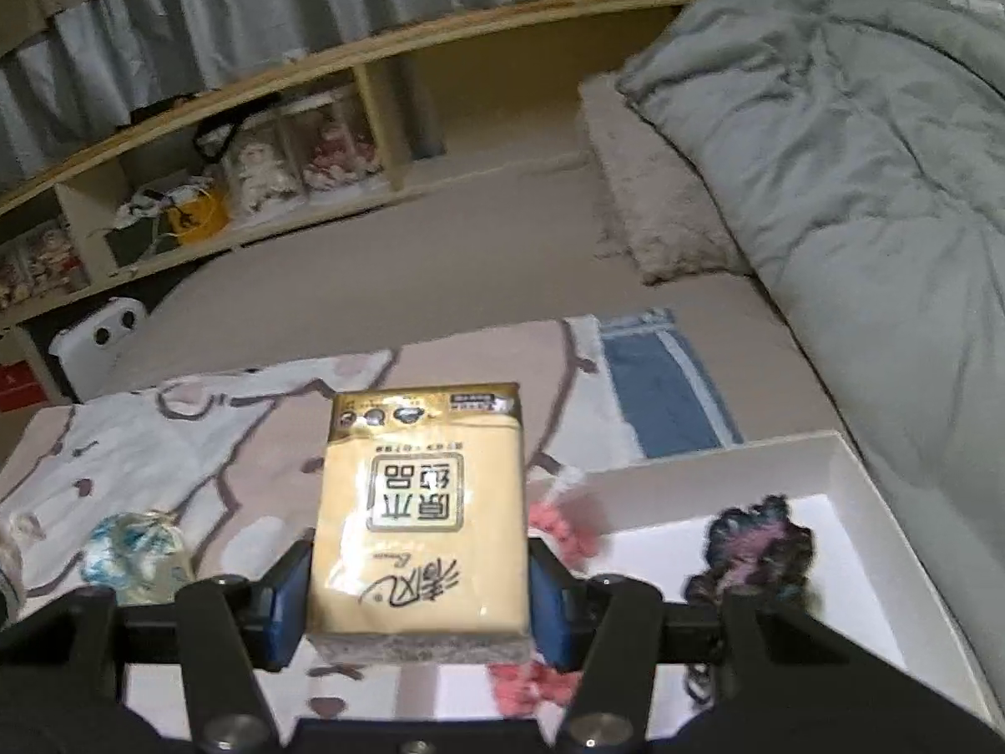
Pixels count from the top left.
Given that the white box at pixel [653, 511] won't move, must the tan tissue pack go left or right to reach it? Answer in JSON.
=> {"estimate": "right"}
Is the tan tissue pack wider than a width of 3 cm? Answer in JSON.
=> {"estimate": true}
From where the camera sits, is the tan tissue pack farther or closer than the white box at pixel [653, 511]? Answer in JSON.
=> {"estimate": "closer"}
